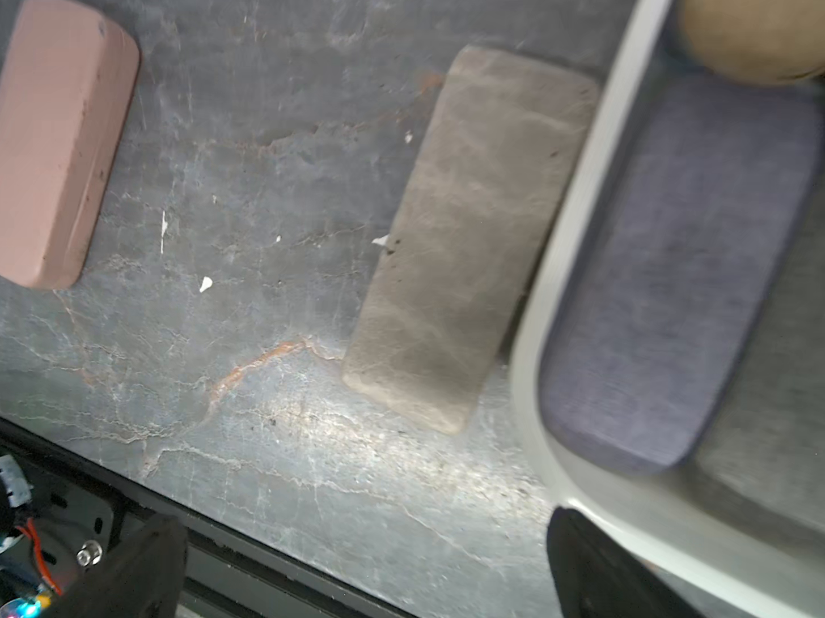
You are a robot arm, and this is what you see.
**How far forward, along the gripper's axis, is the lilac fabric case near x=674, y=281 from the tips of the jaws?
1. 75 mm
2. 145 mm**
1

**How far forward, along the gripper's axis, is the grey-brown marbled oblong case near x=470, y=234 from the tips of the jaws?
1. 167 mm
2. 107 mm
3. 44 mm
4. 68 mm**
2

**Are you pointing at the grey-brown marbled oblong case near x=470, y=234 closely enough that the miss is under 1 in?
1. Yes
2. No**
2

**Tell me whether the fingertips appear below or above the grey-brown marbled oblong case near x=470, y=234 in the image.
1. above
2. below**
2

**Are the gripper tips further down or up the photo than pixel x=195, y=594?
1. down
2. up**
2

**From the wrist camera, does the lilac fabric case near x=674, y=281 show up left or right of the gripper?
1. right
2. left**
1

